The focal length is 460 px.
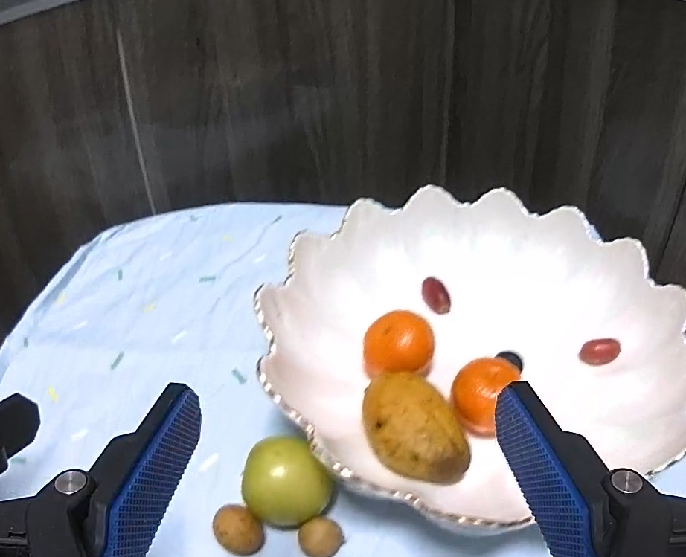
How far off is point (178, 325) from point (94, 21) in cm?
34.4

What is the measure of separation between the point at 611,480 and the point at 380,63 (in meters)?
0.596

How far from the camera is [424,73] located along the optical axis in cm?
60.5

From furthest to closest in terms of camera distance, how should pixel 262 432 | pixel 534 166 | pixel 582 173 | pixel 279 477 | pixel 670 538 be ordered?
1. pixel 534 166
2. pixel 582 173
3. pixel 262 432
4. pixel 279 477
5. pixel 670 538

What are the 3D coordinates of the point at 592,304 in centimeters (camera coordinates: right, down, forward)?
(19.4, 2.2, 31.9)

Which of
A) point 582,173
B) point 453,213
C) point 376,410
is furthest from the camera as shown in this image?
point 582,173

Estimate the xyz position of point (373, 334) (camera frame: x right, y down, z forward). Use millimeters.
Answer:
(19, 35, 288)

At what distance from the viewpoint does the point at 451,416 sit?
235mm

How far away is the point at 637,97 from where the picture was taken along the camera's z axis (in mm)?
364

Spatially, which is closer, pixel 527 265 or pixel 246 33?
pixel 527 265

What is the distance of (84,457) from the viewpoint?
0.815 ft

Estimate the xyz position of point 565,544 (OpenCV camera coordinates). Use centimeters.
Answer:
(4.3, 5.3, 7.1)

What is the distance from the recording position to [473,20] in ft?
1.754

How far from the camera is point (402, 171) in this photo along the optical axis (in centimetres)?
68.3

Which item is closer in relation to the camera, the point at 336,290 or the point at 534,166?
the point at 336,290

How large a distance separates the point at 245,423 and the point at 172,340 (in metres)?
0.100

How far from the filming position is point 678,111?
32.5 cm

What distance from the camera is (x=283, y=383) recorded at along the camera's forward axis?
9.30 inches

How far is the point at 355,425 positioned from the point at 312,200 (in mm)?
430

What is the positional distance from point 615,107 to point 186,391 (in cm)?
47.7

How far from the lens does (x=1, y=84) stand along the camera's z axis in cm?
36.7

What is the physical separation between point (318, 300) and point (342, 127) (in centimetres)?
35.6

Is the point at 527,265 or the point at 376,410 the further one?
the point at 527,265
